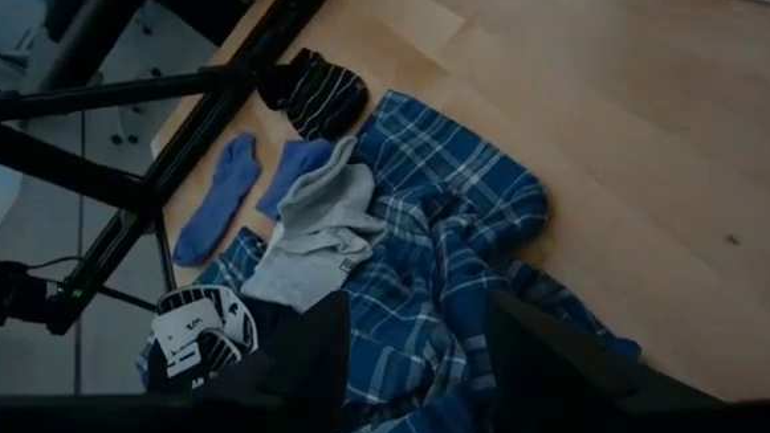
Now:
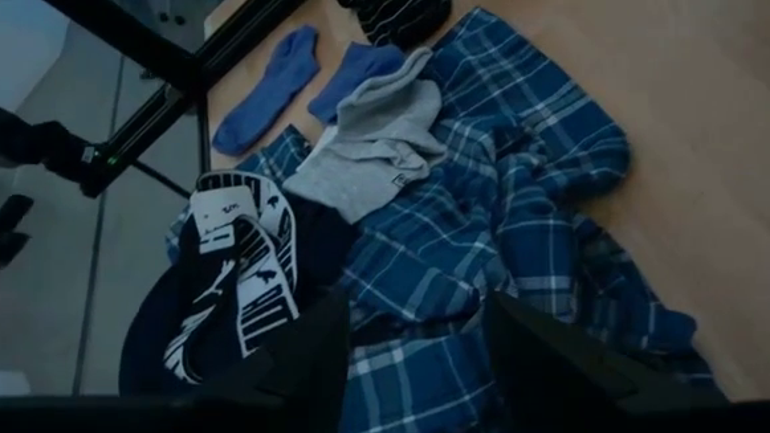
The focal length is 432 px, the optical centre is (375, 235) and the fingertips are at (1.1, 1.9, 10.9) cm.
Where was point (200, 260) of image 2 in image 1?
[170, 383]
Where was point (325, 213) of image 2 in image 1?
[282, 313]
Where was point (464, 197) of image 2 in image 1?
[407, 270]
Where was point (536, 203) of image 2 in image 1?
[468, 264]
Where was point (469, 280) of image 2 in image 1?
[419, 352]
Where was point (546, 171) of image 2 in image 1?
[476, 229]
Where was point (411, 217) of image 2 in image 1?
[360, 301]
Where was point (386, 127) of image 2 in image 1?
[326, 217]
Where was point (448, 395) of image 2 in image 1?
out of view
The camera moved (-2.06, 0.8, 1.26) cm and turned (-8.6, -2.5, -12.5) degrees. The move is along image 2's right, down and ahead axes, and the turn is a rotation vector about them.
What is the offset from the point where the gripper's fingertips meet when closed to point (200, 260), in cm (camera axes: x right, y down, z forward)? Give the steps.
Match in image 1: (170, 383)
Lens distortion: small, but there's too little parallax to triangulate reliably
Depth ≈ 27.7 cm
Right of the camera = (x − centre x) × depth ÷ focal length = (200 − 375) × 27.7 ÷ 432 = -11.2 cm
Down from the camera = (y − centre y) × depth ÷ focal length = (260 − 235) × 27.7 ÷ 432 = 1.6 cm
From the fingertips = (right, down, depth) − fingertips = (-11.2, 1.6, 27.7) − (1.1, 1.9, 10.9) = (-12.3, -0.3, 16.8) cm
If I closed now, would that point be between the fingertips? no
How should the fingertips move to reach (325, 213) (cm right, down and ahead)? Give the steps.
Match in image 1: (282, 313)
Lens distortion: small
Corrected for the turn = (282, 313) rotated by (8.6, 2.5, 12.5) degrees = (295, 228)
Parallax in x = 295 − 325 = -30 px
Pixels from centre = 295 − 375 = -80 px
Depth = (focal length × move right − pixels from centre × move ahead) ÷ parallax = (432 × (-2.06) − (-80) × 1.26) ÷ (-30) = (-889.92 − (-100.8)) ÷ (-30) = -789.12 ÷ (-30) = 26.3 cm
Right of the camera = (x − centre x) × depth ÷ focal length = (325 − 375) × 26.3 ÷ 432 = -3.0 cm
Down from the camera = (y − centre y) × depth ÷ focal length = (213 − 235) × 26.3 ÷ 432 = -1.3 cm
From the fingertips = (right, down, depth) − fingertips = (-3.0, -1.3, 26.3) − (1.1, 1.9, 10.9) = (-4.1, -3.2, 15.4) cm
If I closed now, would that point be between the fingertips? no
